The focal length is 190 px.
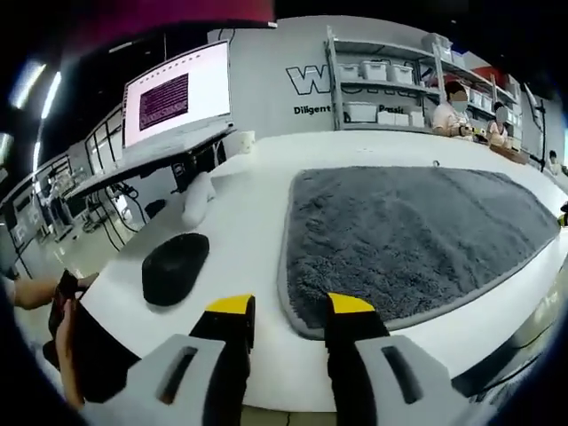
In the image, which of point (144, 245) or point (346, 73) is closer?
point (144, 245)

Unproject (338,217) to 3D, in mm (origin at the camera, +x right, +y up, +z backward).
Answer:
(63, -6, -227)

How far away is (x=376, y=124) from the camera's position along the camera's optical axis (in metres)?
2.01

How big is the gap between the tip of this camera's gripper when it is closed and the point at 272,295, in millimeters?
29

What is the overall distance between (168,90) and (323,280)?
524 millimetres

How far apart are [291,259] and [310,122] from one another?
8.977 ft

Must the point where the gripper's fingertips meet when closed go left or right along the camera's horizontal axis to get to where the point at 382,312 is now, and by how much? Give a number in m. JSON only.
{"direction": "right", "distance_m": 0.072}

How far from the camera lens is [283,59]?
204.9 centimetres

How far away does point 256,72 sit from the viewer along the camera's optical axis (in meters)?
2.15

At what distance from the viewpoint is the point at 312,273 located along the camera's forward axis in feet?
0.52

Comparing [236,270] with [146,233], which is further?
[146,233]

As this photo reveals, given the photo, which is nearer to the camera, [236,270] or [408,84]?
[236,270]

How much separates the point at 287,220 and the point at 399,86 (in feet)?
8.20

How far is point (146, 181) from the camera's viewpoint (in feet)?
5.79

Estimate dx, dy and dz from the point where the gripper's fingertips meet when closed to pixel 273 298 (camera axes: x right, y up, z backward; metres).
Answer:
(-0.009, -0.019, -0.017)

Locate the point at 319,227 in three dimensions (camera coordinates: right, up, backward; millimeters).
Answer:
(37, -17, -214)

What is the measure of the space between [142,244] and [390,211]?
37.5cm

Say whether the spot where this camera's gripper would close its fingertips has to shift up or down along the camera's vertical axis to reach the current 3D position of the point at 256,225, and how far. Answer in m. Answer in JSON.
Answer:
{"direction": "up", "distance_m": 0.034}

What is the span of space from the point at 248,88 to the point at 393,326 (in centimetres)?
296.2

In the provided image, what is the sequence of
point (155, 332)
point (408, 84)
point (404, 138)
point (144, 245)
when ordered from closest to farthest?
point (155, 332)
point (144, 245)
point (404, 138)
point (408, 84)

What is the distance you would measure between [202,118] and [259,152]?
34.1cm

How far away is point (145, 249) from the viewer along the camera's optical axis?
220mm

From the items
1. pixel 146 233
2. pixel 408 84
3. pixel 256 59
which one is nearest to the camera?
pixel 146 233

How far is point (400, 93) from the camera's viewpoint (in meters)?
2.07

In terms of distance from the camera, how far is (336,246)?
18.3cm

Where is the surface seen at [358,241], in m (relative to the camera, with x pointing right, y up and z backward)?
(0.073, -0.030, -0.184)

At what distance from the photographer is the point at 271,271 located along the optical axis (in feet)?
0.56
